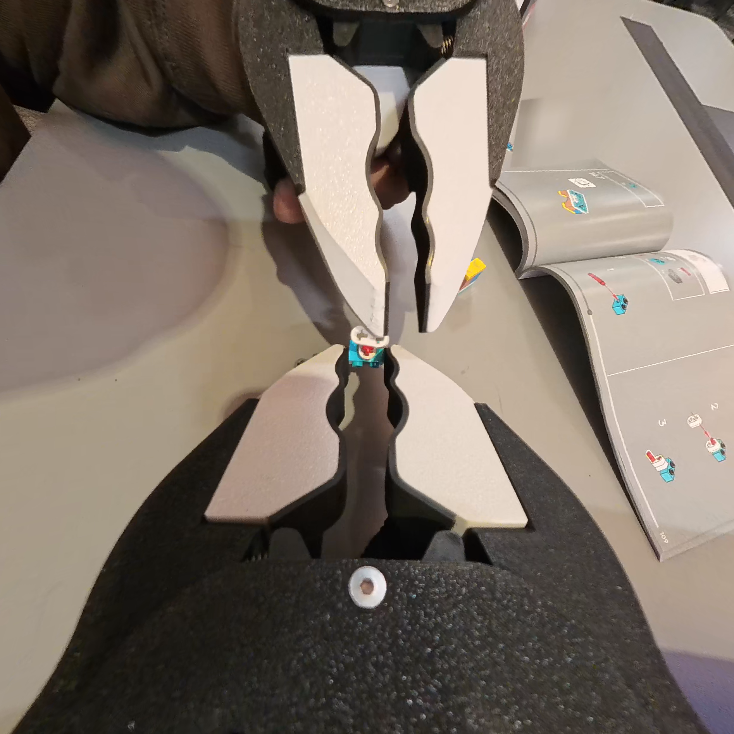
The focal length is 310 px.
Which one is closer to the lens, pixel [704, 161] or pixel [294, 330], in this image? pixel [294, 330]
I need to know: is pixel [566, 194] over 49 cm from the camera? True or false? false
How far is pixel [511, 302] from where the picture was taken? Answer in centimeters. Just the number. 21.0
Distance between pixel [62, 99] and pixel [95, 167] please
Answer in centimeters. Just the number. 3.7
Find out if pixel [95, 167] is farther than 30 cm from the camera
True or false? false
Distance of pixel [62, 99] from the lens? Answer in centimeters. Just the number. 18.6
